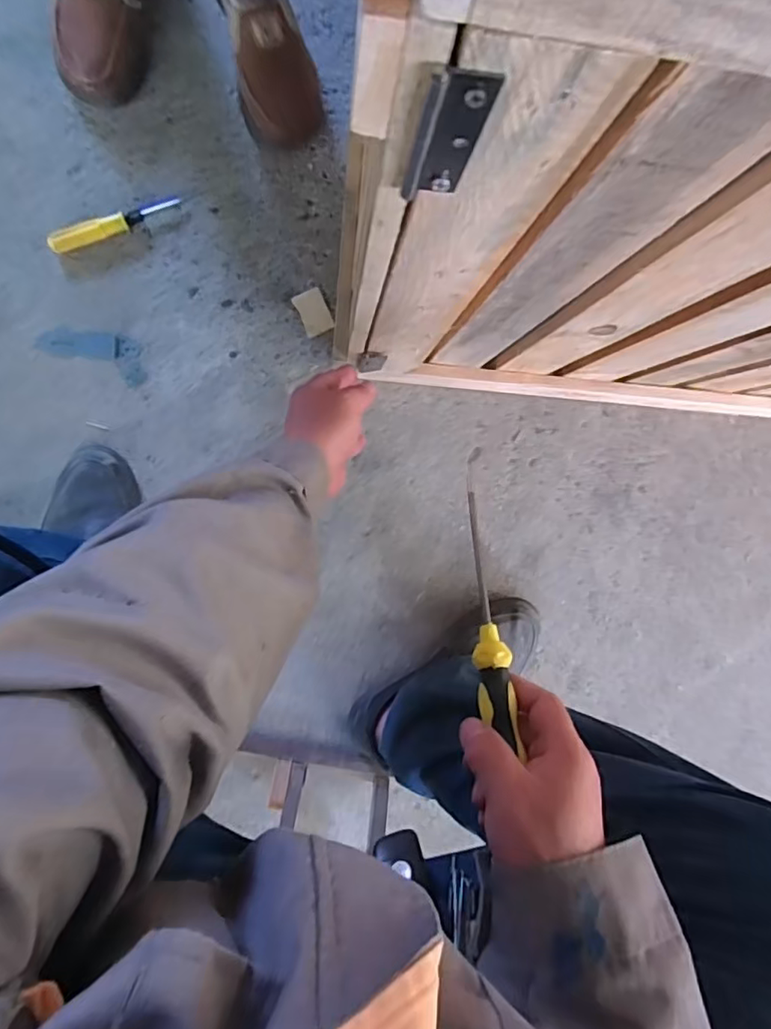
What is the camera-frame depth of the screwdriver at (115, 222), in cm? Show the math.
Edges: (47, 247), (184, 201)
True span across the line of sight ≈ 17.0 cm
Apparent span = √((184 − 47)² + (247 − 201)²) = 145 px
Focal length ≈ 560 px
Depth = focal length × true span ÷ apparent span = 560 × 17.0 ÷ 145 = 65.7 cm
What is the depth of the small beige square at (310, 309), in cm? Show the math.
Edges: (303, 291), (323, 334)
True span across the line of sight ≈ 5.8 cm
Apparent span = √((323 − 303)² + (334 − 291)²) = 47 px
Depth = focal length × true span ÷ apparent span = 560 × 5.8 ÷ 47 = 69.1 cm
